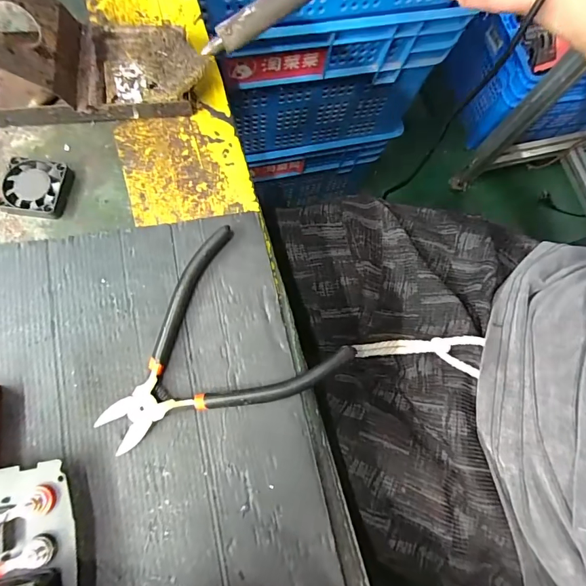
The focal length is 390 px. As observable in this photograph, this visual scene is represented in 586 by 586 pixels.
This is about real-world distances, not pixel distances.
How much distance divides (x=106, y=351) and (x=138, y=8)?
0.289m

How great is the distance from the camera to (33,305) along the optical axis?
0.838ft

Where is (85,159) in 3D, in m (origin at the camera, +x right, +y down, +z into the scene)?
(-0.157, -0.101, 0.289)

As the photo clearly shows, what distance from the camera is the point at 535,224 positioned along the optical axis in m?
1.258

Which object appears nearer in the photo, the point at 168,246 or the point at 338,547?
the point at 338,547

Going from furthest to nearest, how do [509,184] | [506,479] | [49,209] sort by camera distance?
[509,184], [506,479], [49,209]

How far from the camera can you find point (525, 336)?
32.2 cm

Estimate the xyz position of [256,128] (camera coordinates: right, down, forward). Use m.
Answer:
(-0.067, -0.302, 0.707)

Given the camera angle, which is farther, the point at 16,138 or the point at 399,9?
the point at 399,9

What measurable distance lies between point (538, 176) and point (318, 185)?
0.710 meters

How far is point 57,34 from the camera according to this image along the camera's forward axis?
0.831 ft

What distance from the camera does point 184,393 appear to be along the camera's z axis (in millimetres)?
252

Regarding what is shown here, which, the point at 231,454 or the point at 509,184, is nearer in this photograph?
the point at 231,454

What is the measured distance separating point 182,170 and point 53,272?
0.379 ft

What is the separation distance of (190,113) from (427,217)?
27.0 cm

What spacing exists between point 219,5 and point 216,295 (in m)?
0.395

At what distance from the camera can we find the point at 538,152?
1042mm

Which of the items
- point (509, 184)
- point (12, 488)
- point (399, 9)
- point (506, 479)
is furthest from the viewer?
point (509, 184)

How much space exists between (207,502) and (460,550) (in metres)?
0.203

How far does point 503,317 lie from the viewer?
0.348m

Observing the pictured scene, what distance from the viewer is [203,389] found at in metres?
0.254

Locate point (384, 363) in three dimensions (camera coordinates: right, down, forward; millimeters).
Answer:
(88, 67, 382)

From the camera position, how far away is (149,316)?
10.30 inches
